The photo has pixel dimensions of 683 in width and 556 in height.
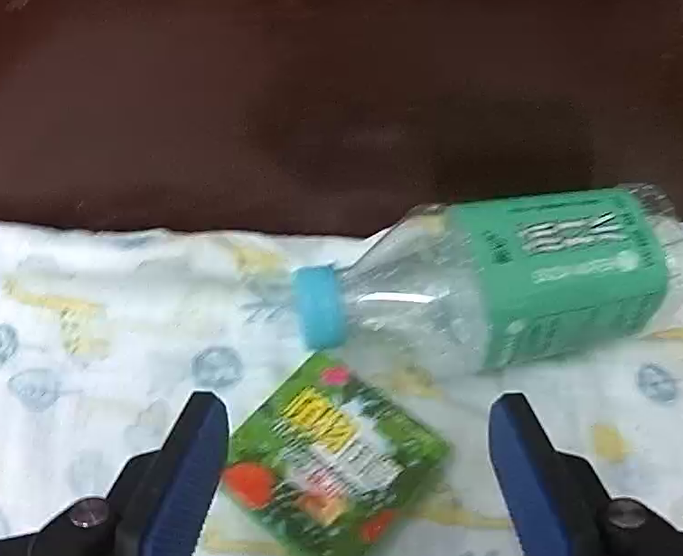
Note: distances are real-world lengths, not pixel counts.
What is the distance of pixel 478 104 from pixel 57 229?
0.180 metres

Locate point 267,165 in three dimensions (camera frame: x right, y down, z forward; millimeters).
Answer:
(-28, -42, 204)

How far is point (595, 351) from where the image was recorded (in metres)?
0.212

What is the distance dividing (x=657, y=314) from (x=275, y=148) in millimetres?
159

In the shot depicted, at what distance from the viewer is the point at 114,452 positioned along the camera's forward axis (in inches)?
7.36

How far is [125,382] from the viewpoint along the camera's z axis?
205mm

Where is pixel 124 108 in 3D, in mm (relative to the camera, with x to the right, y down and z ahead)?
(-78, -59, 180)

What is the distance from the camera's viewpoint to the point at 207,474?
101mm

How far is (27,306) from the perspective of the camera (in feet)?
0.733

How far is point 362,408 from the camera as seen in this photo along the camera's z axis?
0.182 m

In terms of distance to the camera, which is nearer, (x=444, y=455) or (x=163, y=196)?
(x=444, y=455)

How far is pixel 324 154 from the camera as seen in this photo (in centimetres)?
20.1

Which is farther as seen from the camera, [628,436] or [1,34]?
[628,436]

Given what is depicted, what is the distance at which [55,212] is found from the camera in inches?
8.34

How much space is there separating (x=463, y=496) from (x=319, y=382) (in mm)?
65

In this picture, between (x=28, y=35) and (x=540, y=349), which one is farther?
(x=540, y=349)

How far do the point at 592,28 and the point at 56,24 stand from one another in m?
0.182

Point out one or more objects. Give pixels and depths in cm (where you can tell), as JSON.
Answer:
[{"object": "clear plastic bottle", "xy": [509, 282]}, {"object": "small green packet", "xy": [338, 476], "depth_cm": 16.7}, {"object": "brown table", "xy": [365, 52], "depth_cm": 17.1}, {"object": "patterned cloth", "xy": [93, 325], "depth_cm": 22.0}]
